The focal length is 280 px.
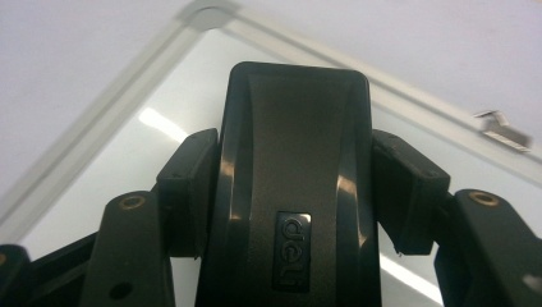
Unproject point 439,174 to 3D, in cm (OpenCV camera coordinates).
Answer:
(4.0, 0.5, 6.6)

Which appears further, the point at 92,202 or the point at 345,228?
the point at 92,202

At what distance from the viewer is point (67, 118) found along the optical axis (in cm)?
13.2

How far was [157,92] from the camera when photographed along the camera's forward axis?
0.127 metres

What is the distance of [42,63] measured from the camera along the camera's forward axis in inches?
5.64

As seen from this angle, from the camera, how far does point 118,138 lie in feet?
0.385

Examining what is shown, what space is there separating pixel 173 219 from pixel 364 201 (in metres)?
0.051

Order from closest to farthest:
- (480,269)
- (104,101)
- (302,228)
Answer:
1. (480,269)
2. (302,228)
3. (104,101)

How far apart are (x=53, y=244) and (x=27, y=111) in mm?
70

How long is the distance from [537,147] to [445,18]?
0.088 metres

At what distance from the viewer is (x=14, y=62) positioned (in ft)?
0.470

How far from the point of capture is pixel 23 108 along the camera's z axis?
0.133 m

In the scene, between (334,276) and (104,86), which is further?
(104,86)

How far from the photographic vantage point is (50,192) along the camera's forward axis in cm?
11.5

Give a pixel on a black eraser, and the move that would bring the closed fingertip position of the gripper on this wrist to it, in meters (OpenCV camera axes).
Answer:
(294, 178), offset (-0.002, 0.000, -0.035)

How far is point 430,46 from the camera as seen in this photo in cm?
15.3

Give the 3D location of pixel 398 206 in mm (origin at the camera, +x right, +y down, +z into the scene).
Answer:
(34, 14, 73)
